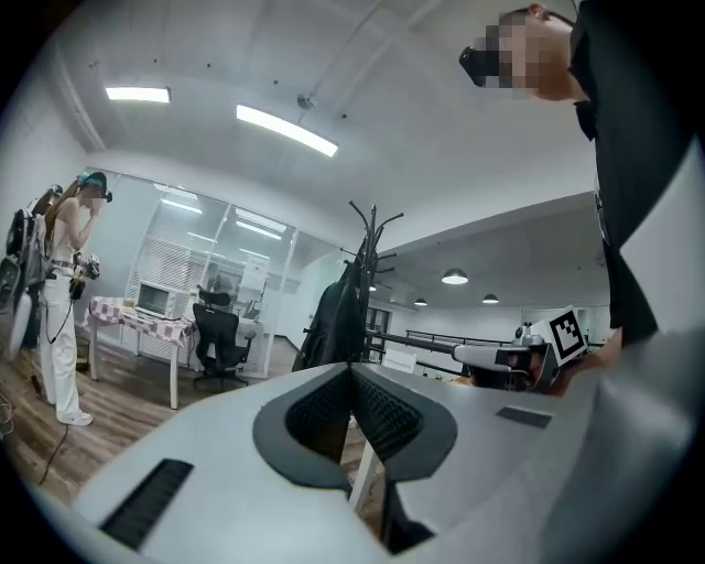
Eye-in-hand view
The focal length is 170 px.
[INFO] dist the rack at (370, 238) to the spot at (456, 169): 1870 mm
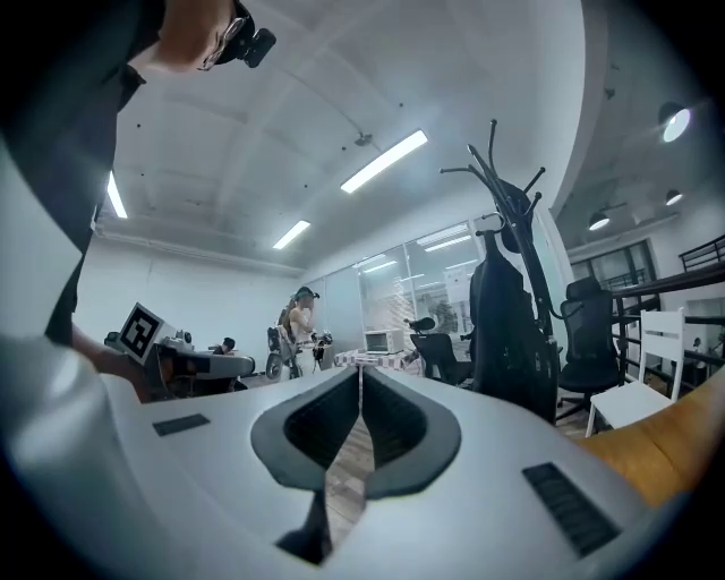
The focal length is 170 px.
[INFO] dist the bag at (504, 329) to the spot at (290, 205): 3818 mm
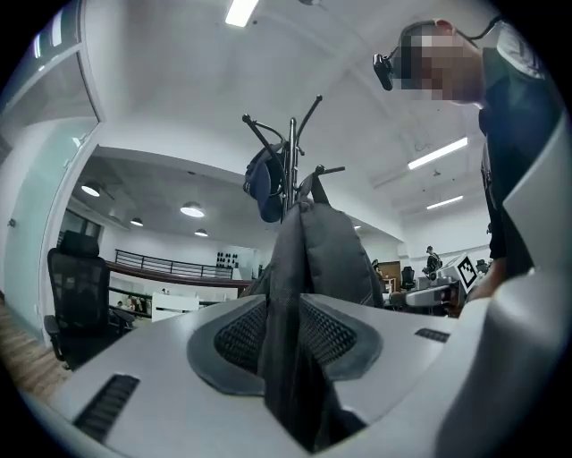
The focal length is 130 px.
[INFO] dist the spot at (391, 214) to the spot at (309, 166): 3552 mm
